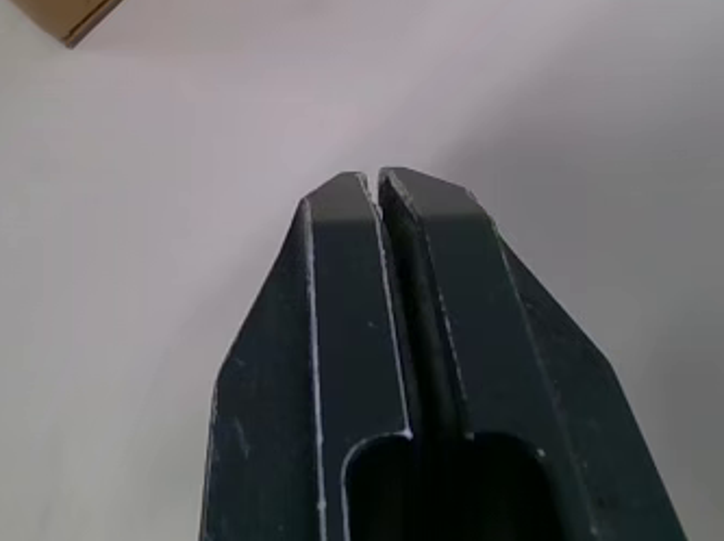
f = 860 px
Who's closer to the camera, the spot at <314, 216> or the spot at <407, 48>? Tell me briefly.
The closer one is the spot at <314, 216>.

Range to the spot at <288, 277>? Tell me briefly.
Somewhere near 72 mm.

What's the range from the camera to the spot at <42, 453>? Tell me briefly.
Its depth is about 139 mm.

Distance of the spot at <525, 105> from the lens? Tell me briefly.
It's about 136 mm away.

Need depth of the spot at <83, 472> from the camera. Tell me briefly.
Roughly 136 mm.

What depth does the camera see the spot at <77, 463> at? Tell me briefly.
137 mm or so.

Based on this photo, what's the distance between the spot at <42, 453> and the spot at <77, 463>? Tell me briefly.
I'd say 7 mm.

